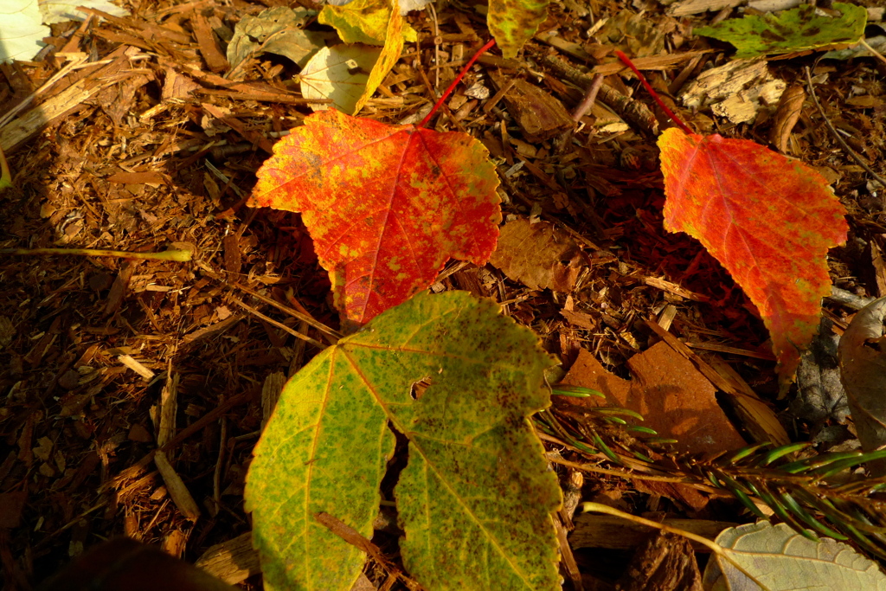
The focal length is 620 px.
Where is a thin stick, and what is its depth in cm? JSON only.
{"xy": [293, 312], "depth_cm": 17.5}
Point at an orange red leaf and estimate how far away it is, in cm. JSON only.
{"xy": [758, 228], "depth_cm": 17.5}
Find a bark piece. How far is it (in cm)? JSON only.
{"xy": [538, 255], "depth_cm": 18.7}
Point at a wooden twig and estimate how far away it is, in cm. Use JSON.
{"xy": [606, 95], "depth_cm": 21.5}
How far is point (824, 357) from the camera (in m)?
0.17
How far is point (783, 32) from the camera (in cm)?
21.7
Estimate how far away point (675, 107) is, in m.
0.22
